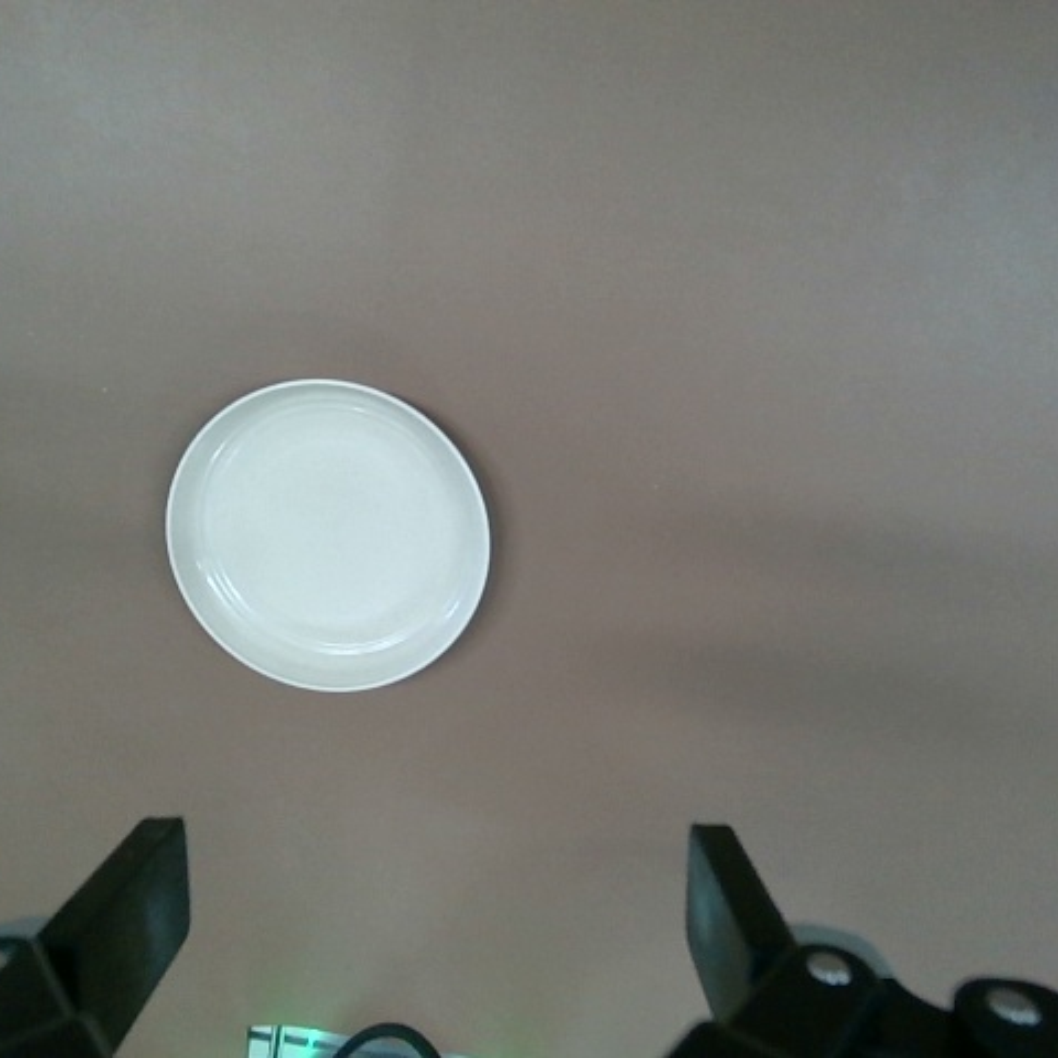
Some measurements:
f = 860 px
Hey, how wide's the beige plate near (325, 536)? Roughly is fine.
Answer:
20 centimeters.
